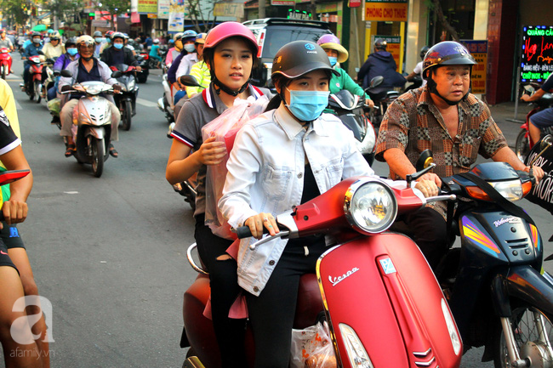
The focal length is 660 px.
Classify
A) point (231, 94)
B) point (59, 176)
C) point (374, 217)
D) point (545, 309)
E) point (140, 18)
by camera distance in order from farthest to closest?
point (140, 18) > point (59, 176) > point (231, 94) > point (545, 309) > point (374, 217)

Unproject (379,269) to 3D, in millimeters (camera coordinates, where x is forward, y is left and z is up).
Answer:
(2189, -343, -285)

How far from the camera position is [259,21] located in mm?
12344

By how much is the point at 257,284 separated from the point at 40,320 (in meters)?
0.96

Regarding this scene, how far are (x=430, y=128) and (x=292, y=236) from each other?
184 centimetres

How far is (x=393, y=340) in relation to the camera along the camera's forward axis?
209 cm

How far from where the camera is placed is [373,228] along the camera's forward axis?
7.16 ft

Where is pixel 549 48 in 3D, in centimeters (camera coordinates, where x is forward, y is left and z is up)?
(1216, -503, 249)

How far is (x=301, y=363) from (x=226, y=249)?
58cm

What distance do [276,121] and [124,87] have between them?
11153 mm

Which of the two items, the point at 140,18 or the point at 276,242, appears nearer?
the point at 276,242

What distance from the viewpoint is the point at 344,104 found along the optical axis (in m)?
6.59

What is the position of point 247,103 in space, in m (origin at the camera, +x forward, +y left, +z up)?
(3.00, 0.13, 0.37)

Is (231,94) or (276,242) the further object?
(231,94)

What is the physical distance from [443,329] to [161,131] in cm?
1156

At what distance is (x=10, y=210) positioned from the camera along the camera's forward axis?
101 inches

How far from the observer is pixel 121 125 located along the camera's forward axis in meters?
13.9

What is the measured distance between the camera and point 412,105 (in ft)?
12.6

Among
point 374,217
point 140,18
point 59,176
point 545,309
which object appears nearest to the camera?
point 374,217

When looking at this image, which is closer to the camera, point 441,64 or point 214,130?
point 214,130

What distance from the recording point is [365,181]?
85.2 inches

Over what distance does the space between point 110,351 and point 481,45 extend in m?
12.4

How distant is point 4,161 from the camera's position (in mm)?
2979
